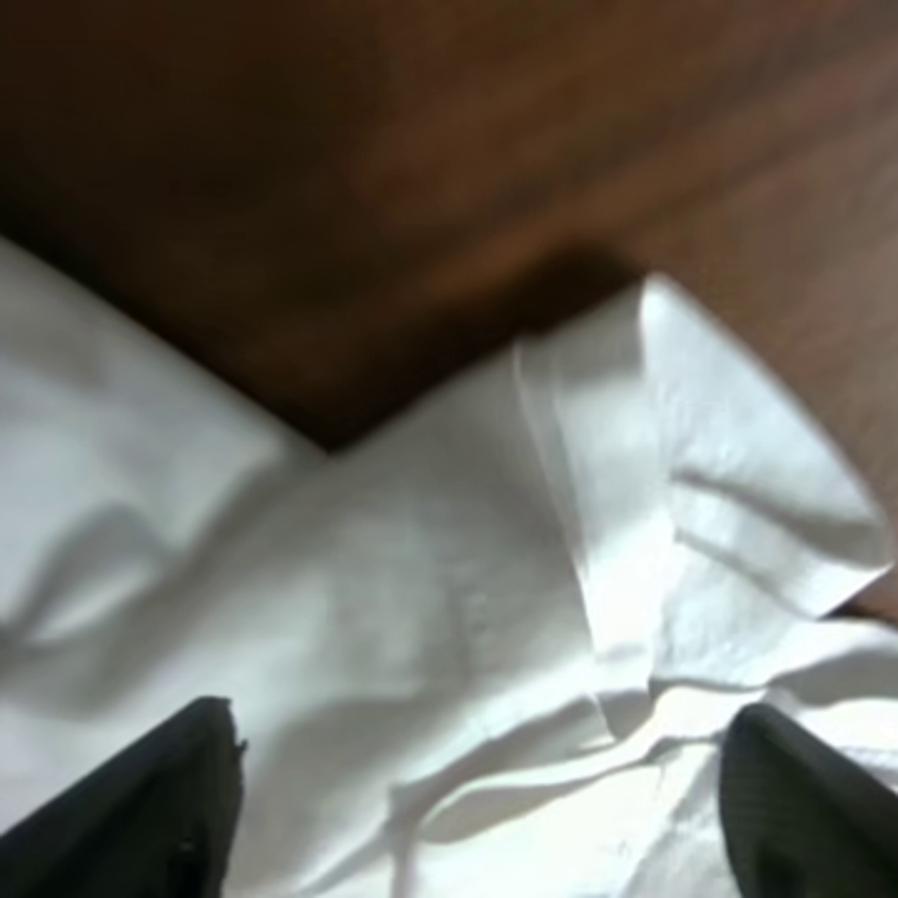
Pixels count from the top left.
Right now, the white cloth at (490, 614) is 4.6 centimetres from the gripper tips.
